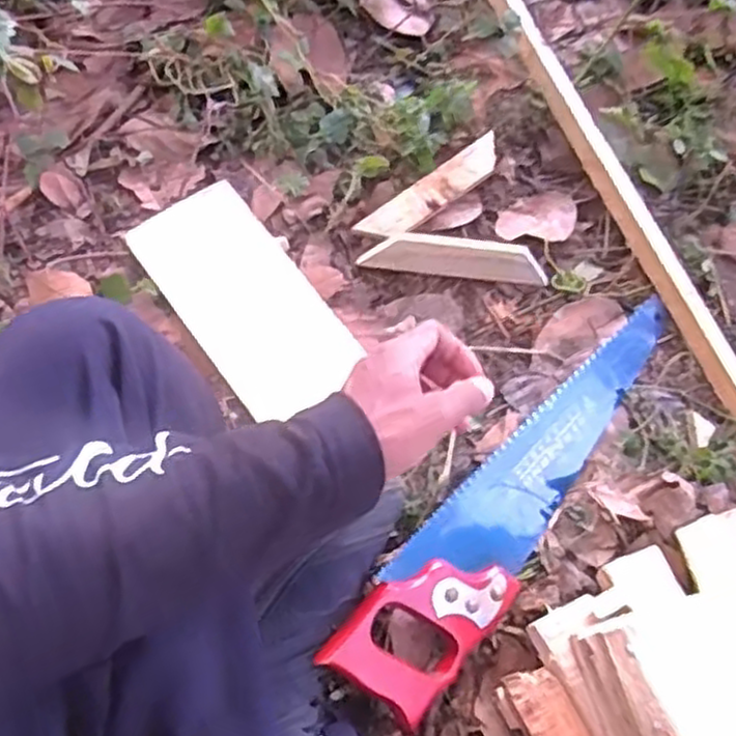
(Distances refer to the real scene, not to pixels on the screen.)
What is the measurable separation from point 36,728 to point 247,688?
0.12 metres

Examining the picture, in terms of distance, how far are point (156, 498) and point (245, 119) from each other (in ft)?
1.58

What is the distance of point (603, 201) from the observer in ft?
2.40

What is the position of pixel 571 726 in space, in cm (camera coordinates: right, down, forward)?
(14.1, 24.8, 53.6)

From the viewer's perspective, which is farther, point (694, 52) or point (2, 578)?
point (694, 52)

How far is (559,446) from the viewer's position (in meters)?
0.62

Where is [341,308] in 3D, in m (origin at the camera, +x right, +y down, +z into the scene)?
(-0.024, -0.054, 0.697)

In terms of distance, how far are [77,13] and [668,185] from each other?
1.973 feet

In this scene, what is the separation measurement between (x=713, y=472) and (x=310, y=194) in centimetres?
43.1

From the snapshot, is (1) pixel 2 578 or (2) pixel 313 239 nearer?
(1) pixel 2 578

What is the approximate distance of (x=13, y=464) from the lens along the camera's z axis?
0.40 m

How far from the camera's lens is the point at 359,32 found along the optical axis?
82.8 cm

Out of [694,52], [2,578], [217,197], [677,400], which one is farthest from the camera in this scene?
[694,52]

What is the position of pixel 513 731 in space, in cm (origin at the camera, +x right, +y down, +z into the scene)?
(10.5, 26.1, 55.6)

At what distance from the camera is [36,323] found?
1.427ft

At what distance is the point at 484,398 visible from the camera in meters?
0.47

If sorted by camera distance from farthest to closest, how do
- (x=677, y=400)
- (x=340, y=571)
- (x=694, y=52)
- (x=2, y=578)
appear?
(x=694, y=52), (x=677, y=400), (x=340, y=571), (x=2, y=578)

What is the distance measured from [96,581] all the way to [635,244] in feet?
1.81

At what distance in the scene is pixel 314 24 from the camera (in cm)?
81.9

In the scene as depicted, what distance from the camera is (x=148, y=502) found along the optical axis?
0.38 metres

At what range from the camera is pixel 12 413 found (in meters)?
0.41

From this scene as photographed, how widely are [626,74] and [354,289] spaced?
370 mm
